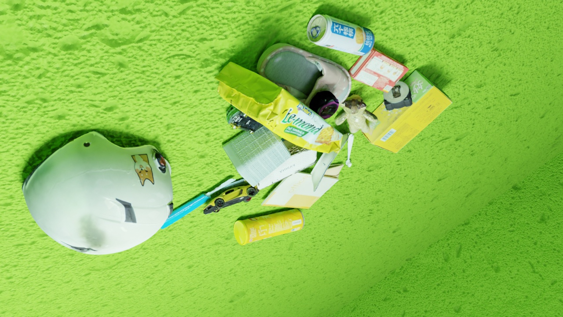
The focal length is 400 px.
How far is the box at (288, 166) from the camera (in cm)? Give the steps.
Opposite edges: (288, 141), (260, 189)
Physical span: about 13.4 cm
Apparent span = sqrt((288 - 260)^2 + (189 - 141)^2) = 56 px
Distance = focal length * physical span / apparent span = 400 * 13.4 / 56 = 95.7 cm
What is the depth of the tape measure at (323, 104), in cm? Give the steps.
Opposite edges: (314, 95), (335, 112)
Physical span: about 5.4 cm
Apparent span = sqrt((335 - 314)^2 + (112 - 95)^2) = 27 px
Distance = focal length * physical span / apparent span = 400 * 5.4 / 27 = 80.0 cm
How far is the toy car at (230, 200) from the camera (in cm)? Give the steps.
Opposite edges: (203, 209), (258, 191)
Physical span: about 14.4 cm
Apparent span = sqrt((258 - 203)^2 + (209 - 191)^2) = 58 px
Distance = focal length * physical span / apparent span = 400 * 14.4 / 58 = 99.3 cm
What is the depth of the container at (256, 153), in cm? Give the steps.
Opposite edges: (235, 168), (280, 138)
Physical span: about 11.7 cm
Apparent span = sqrt((280 - 235)^2 + (168 - 138)^2) = 54 px
Distance = focal length * physical span / apparent span = 400 * 11.7 / 54 = 86.7 cm
